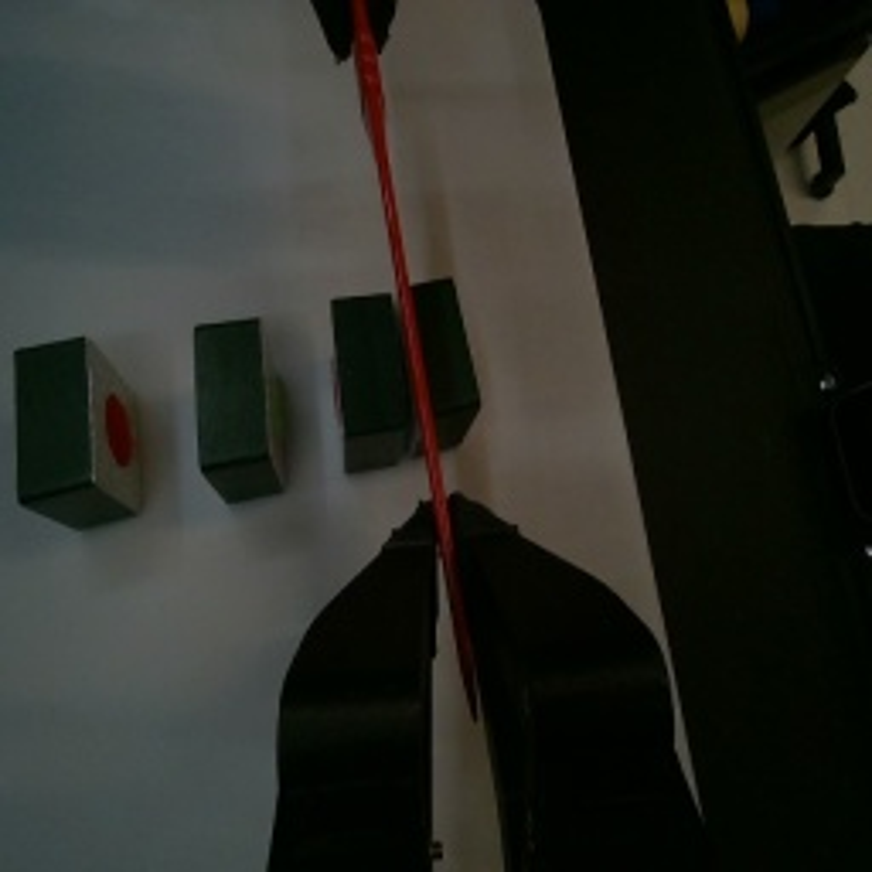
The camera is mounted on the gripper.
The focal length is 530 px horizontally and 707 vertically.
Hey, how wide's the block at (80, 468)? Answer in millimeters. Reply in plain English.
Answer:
From the image, the width of the block at (80, 468) is estimated at 35 mm.
